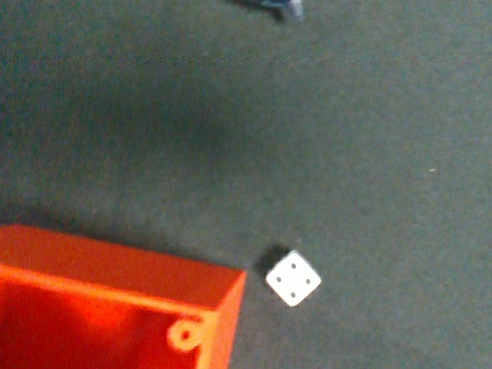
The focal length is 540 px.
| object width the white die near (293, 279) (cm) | 1.8 |
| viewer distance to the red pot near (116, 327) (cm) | 23.3 |
